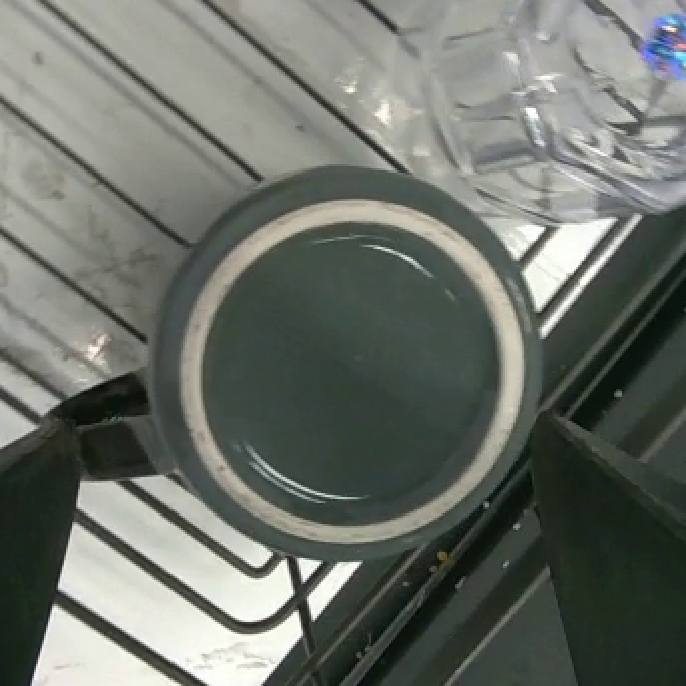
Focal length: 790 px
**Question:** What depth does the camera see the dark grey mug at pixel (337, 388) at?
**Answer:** 6.3 inches

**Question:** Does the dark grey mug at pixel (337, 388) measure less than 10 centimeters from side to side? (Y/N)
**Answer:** Y

